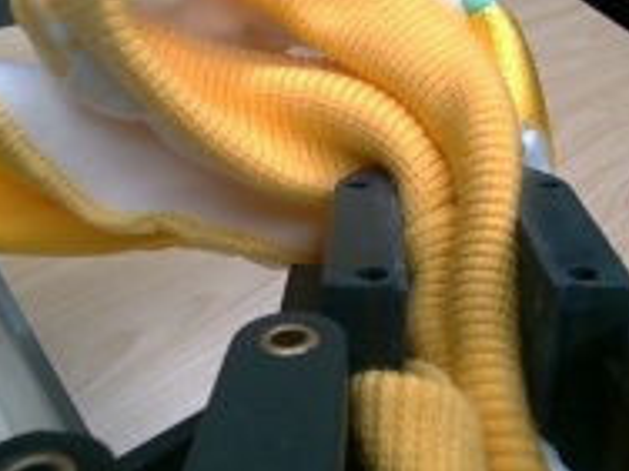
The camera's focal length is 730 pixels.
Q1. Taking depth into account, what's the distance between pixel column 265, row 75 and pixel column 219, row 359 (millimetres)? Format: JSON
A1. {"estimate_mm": 232}

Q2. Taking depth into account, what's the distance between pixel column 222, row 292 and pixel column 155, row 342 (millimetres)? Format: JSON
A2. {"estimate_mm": 39}

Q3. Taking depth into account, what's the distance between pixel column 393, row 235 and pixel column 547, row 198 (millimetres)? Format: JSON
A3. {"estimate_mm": 22}

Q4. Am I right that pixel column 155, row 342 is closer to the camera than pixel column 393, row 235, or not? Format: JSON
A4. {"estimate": false}

